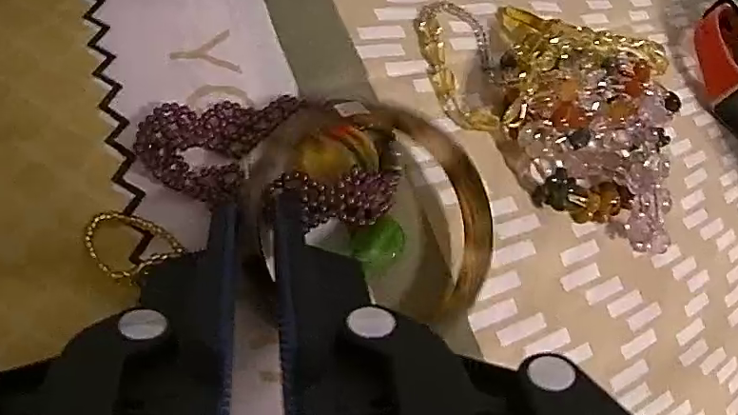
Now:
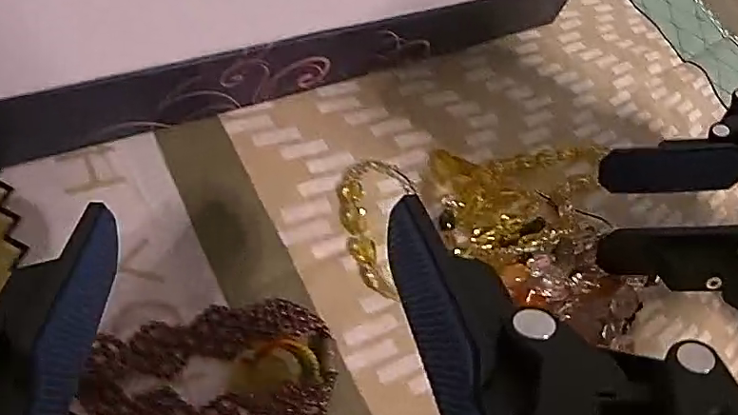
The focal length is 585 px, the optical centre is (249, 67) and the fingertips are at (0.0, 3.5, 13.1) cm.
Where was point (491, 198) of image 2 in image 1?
[557, 55]
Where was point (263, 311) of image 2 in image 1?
[335, 108]
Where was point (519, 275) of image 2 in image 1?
[583, 124]
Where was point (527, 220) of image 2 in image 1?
[590, 82]
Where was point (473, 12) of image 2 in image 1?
out of view
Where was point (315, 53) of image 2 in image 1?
out of view
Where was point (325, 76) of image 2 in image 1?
out of view
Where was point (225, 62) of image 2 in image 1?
out of view
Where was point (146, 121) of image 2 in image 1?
out of view
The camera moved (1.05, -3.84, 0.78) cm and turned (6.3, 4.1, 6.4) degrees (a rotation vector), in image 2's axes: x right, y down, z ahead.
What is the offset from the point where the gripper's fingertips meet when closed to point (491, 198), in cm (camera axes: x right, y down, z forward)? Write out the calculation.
In image 1: (557, 55)
Lens distortion: too large to triangulate
Depth by eye ≈ 18.0 cm
Right of the camera ≈ 8.1 cm
Down from the camera ≈ 4.4 cm
From the fingertips = (right, down, depth) − fingertips = (8.1, 4.4, 18.0) − (0.0, 3.5, 13.1) = (8.1, 0.9, 4.9) cm
Between the fingers? no
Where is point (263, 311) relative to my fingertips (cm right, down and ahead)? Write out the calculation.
In image 1: (335, 108)
Lens distortion: too large to triangulate
Depth by eye ≈ 14.7 cm
Right of the camera ≈ 0.4 cm
Down from the camera ≈ 6.5 cm
From the fingertips = (right, down, depth) − fingertips = (0.4, 6.5, 14.7) − (0.0, 3.5, 13.1) = (0.4, 3.0, 1.6) cm
Between the fingers? no
